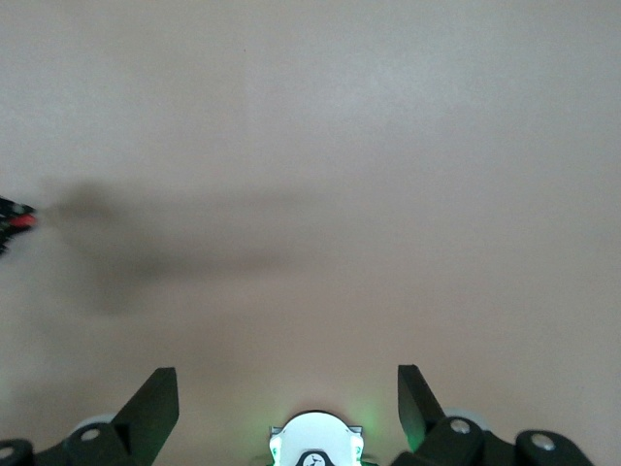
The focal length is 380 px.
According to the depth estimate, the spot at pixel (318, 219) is 65 centimetres from the camera.
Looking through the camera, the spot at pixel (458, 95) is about 59 centimetres away.
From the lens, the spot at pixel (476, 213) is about 64 centimetres away.
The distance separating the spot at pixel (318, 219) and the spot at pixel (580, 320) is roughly 52 centimetres.
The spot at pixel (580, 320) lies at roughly 68 centimetres from the camera.
